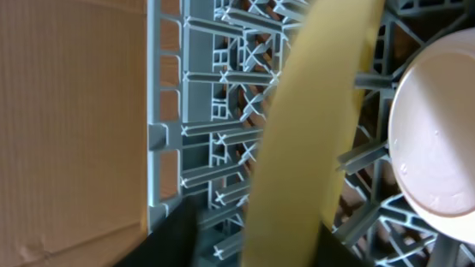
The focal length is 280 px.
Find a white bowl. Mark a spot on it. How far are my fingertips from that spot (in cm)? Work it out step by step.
Where the fingertips would meet: pixel (234, 211), depth ≈ 9.5 cm
White bowl: pixel (453, 130), depth ≈ 12.7 cm
Forward = object depth − fingertip depth = 12.7 − 9.5 = 3.2 cm
Right of the fingertips ≈ 10.0 cm
Down from the fingertips ≈ -2.6 cm
Distance = √(forward² + right² + down²) = √(3.2² + 10.0² + (-2.6)²) = 10.8 cm
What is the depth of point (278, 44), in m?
0.288
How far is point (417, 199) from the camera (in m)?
0.148
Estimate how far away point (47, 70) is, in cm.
38.7
